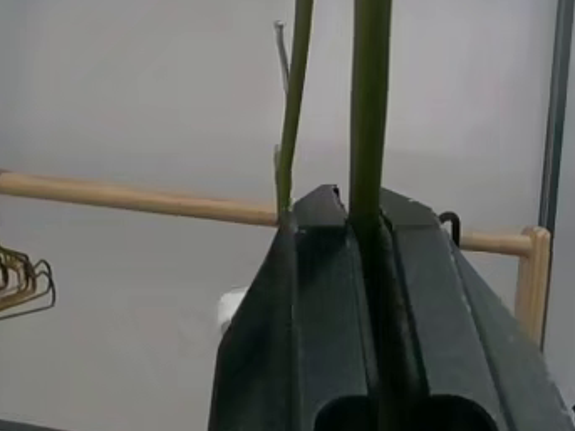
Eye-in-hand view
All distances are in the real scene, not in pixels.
### If I drew a straight line from the spot at pixel column 560, row 151 to the spot at pixel column 324, row 267, how long would it be?
Roughly 128.0 centimeters.

### Ranking the spot at pixel column 292, row 212 and the spot at pixel column 560, row 151 by distance from the camera, which comes out farther?
The spot at pixel column 560, row 151 is farther.

### camera to the spot at pixel column 324, row 267 distance pls
7.3 centimeters from the camera.

### Tell me whether the spot at pixel column 550, row 138 is closer to the camera than the spot at pixel column 515, row 247.
No.

### How much farther into the scene does the spot at pixel column 555, row 181 lie than the spot at pixel column 25, row 183?
Approximately 47.6 centimeters.

